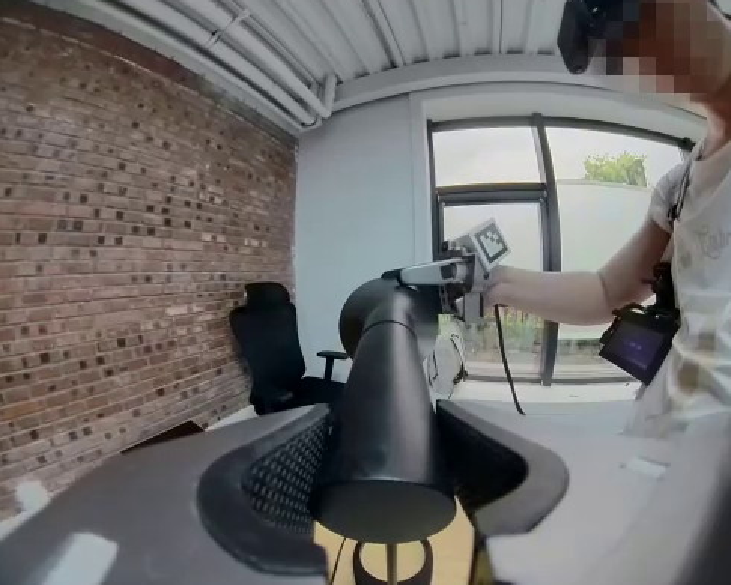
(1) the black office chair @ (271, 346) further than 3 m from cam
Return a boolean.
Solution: false
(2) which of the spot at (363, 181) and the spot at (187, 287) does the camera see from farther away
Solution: the spot at (363, 181)
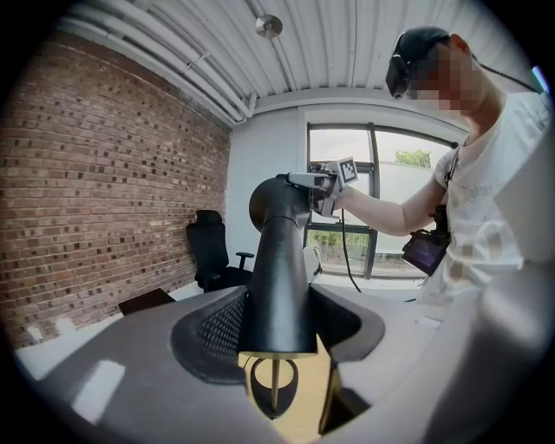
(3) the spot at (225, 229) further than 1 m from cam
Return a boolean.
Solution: true
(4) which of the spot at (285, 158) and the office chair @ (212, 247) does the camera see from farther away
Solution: the spot at (285, 158)
